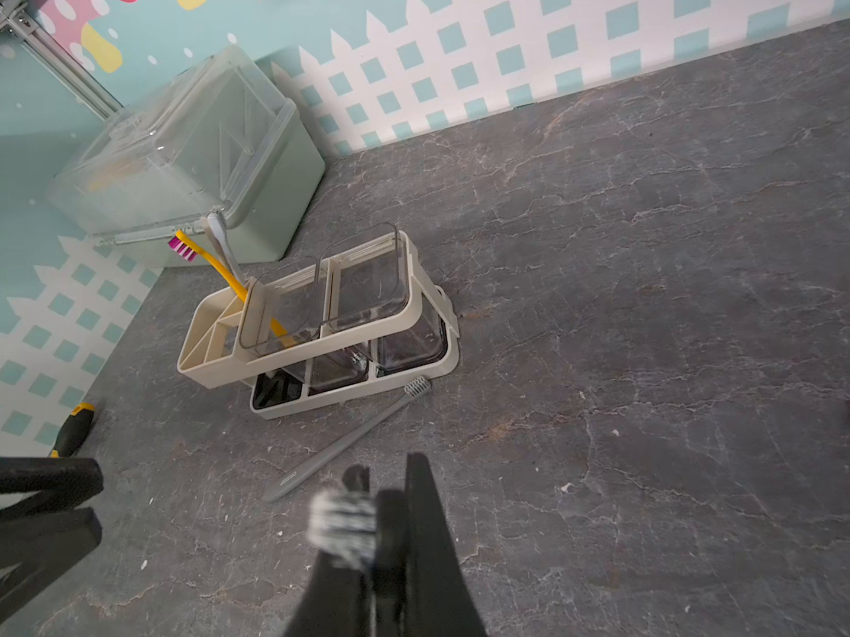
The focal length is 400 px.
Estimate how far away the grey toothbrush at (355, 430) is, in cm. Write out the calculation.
True size ≈ 18.7 cm
Endpoints: (263, 498), (427, 379)
Size in the image = √((427 - 263)² + (498 - 379)²) = 203 px
Distance = focal length × true size / size in the image = 400 × 18.7 / 203 = 36.8 cm
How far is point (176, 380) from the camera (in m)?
0.549
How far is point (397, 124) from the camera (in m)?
0.632
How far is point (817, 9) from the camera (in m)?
0.389
